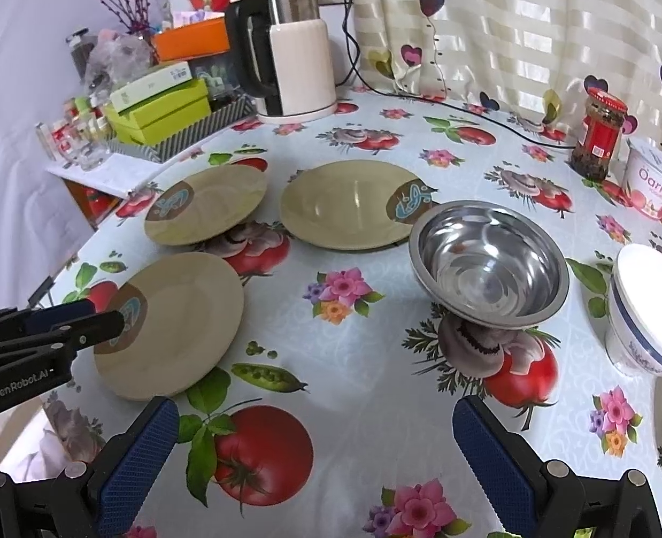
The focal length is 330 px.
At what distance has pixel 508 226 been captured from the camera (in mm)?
252

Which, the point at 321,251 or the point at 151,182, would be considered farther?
the point at 151,182

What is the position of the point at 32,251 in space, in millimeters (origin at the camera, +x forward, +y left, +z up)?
(784, 1015, 96)

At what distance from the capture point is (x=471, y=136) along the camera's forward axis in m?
0.447

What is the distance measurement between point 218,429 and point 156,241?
0.210 metres

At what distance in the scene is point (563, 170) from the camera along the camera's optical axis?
15.01 inches

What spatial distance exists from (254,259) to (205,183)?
0.528 ft

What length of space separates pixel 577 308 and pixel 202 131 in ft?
1.974

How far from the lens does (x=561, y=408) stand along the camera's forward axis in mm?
173

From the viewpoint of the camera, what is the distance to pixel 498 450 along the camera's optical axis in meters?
0.071

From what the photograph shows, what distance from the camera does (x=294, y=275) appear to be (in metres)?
0.277

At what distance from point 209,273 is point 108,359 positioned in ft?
0.390

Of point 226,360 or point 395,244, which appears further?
point 395,244

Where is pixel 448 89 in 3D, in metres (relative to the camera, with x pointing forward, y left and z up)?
(0.536, -0.226, 0.349)

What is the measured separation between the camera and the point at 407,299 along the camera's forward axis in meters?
0.250

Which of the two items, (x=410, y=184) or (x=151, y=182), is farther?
(x=151, y=182)

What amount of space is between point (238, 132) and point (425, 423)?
518 millimetres

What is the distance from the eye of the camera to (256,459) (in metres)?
0.176

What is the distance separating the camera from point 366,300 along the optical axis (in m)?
0.252

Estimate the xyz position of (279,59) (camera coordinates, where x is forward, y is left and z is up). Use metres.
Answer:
(0.433, 0.073, 0.329)

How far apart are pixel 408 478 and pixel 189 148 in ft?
1.882

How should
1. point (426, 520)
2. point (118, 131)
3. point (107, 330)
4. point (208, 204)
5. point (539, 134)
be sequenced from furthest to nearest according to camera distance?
1. point (118, 131)
2. point (539, 134)
3. point (208, 204)
4. point (107, 330)
5. point (426, 520)

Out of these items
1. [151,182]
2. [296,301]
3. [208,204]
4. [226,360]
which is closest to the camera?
[226,360]
